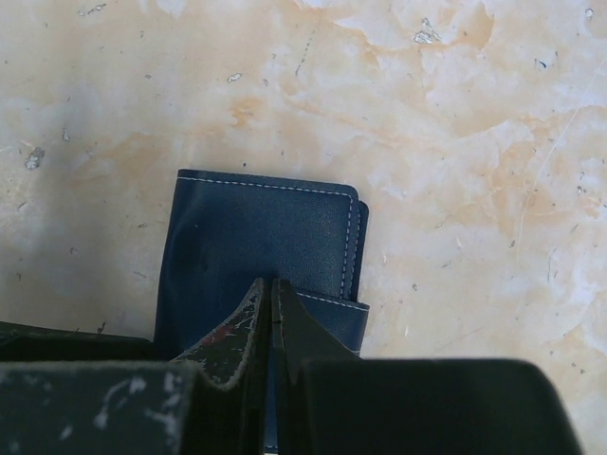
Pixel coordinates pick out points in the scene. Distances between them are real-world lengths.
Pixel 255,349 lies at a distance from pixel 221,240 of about 7 cm.
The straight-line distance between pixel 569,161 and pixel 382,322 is 12 cm.
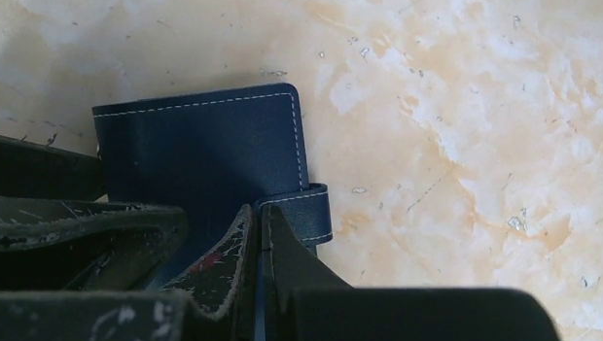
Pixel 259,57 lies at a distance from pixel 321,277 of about 10 cm.
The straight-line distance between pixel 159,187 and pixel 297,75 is 7 cm.
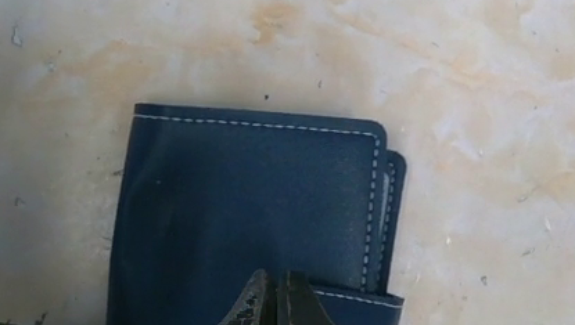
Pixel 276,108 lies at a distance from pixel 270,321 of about 8 cm.
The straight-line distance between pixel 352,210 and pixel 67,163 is 8 cm.
